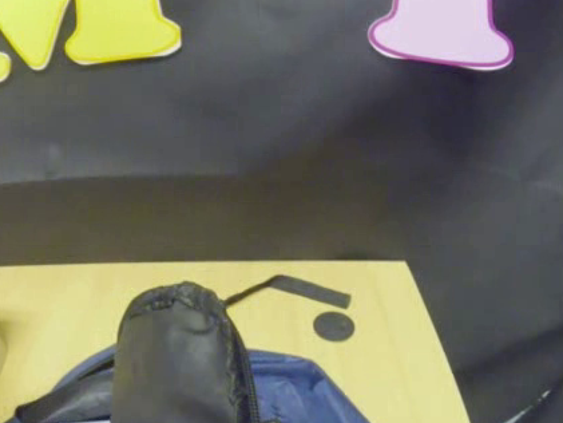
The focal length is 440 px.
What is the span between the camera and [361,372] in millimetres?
512

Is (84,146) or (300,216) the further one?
(300,216)

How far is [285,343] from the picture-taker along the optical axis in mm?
557

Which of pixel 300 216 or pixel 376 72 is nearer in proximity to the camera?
pixel 376 72

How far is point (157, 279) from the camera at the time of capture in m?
0.674

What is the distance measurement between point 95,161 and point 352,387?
48.8 centimetres

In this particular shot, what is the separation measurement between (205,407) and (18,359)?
0.523 meters

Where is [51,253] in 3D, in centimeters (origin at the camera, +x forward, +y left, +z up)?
(68.7, 39.2, -6.0)

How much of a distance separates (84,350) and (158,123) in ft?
1.183

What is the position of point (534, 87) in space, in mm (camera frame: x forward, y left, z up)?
(494, -322, 211)

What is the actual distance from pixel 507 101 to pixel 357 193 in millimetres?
260

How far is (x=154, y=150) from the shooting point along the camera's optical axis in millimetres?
583

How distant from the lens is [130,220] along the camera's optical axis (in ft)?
2.136

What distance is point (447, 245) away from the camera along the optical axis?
665 mm

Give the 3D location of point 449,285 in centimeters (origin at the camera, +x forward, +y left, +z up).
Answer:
(70.1, -28.6, -12.6)

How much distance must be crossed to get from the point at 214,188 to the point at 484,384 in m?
0.701

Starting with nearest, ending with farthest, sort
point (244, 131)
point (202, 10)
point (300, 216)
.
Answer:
point (202, 10)
point (244, 131)
point (300, 216)

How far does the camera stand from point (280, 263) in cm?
71.4

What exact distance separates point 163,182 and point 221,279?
0.638ft

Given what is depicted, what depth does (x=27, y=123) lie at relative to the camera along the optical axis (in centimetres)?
55.6

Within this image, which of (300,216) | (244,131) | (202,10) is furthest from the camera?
(300,216)

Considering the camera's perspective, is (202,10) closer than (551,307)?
Yes

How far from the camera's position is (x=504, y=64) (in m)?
0.472
